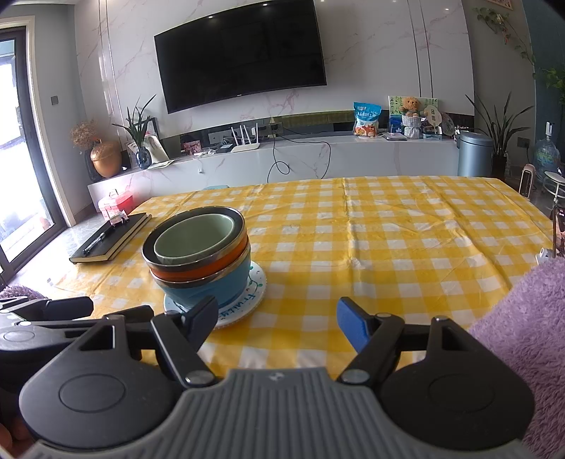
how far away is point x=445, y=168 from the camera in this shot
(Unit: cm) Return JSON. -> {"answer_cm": 156.7}
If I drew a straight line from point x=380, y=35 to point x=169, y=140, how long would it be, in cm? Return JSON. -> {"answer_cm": 193.4}
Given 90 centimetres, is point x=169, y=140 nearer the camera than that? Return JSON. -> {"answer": false}
